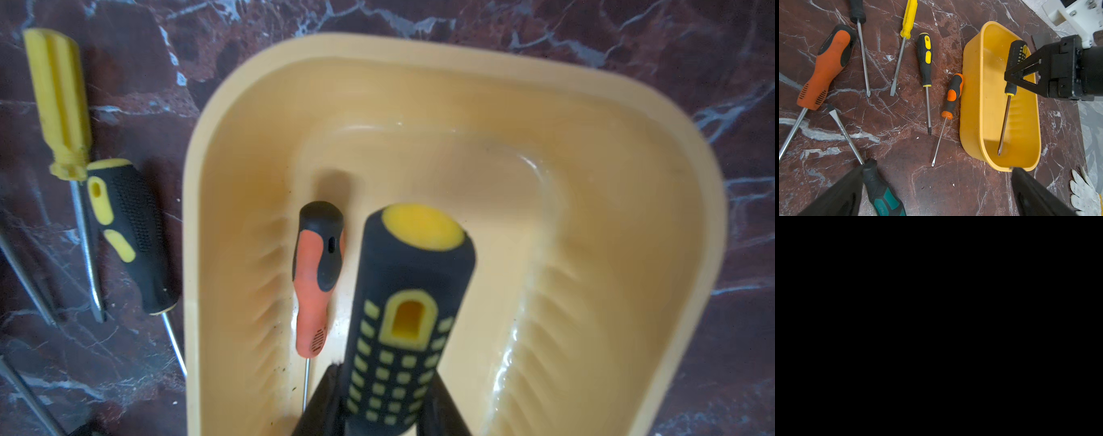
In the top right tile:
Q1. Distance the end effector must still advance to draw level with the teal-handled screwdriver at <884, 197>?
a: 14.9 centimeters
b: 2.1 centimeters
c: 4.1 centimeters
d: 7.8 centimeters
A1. c

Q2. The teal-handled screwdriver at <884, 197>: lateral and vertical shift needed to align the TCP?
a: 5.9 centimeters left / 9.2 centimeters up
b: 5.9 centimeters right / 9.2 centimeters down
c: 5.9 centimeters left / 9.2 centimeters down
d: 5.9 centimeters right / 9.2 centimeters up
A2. c

